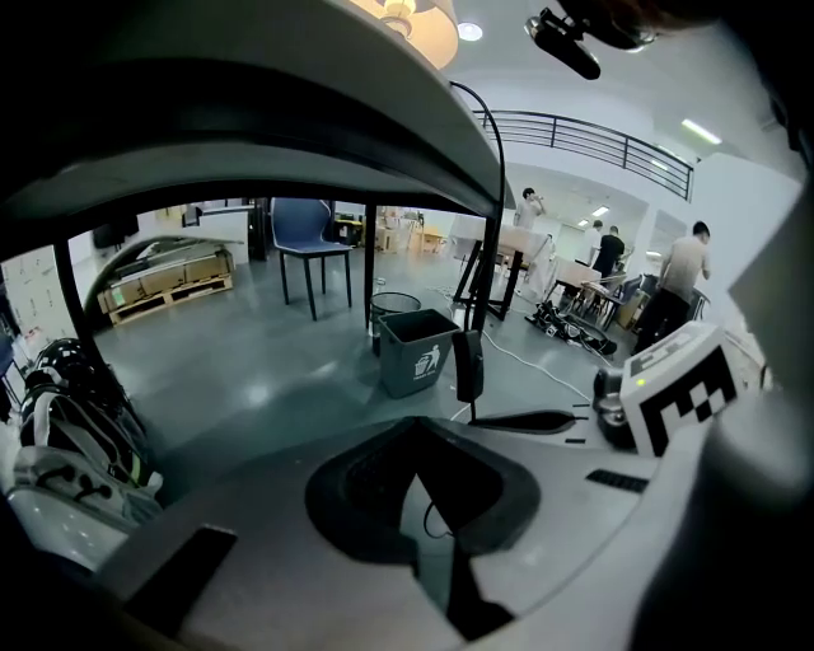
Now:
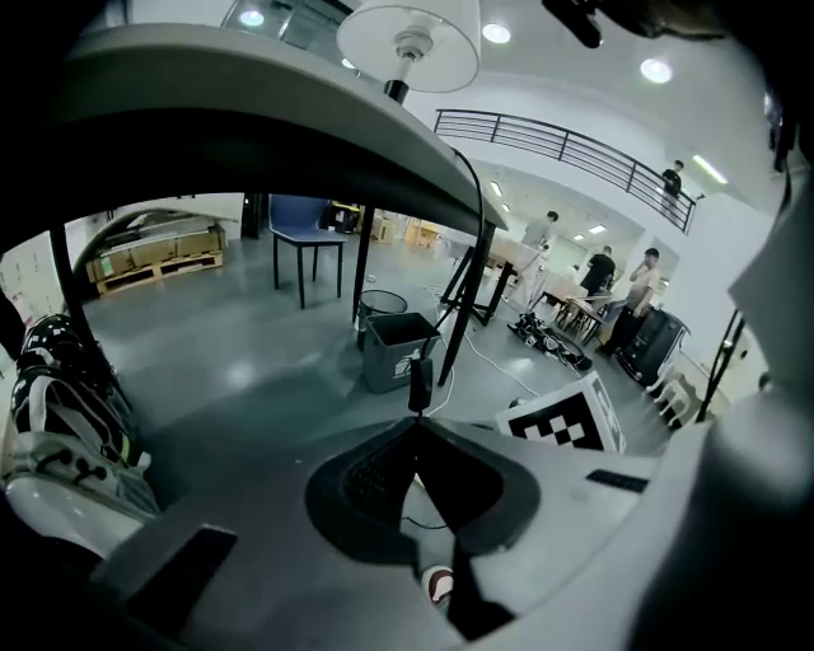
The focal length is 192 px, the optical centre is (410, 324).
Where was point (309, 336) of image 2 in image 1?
[323, 346]
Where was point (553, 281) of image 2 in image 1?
[565, 267]
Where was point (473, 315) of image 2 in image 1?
[489, 311]
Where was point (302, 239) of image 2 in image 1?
[307, 251]
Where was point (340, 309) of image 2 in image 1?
[352, 318]
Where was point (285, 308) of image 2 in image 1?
[297, 321]
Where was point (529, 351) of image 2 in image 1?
[551, 341]
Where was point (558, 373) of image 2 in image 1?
[584, 360]
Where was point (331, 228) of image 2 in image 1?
[336, 242]
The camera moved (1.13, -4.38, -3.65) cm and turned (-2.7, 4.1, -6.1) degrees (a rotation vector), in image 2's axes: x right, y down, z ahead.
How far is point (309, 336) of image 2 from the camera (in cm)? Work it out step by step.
In image 1: (323, 346)
Lens distortion: small
Without the rotation = (323, 346) rotated by (2.7, -4.1, 6.1) degrees = (305, 327)
Parallax in y = 327 − 336 = -9 px, too small to triangulate
Depth ≈ 93.1 cm
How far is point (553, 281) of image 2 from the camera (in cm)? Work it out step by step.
In image 1: (565, 267)
Lens distortion: too large to triangulate
Depth ≈ 224.4 cm
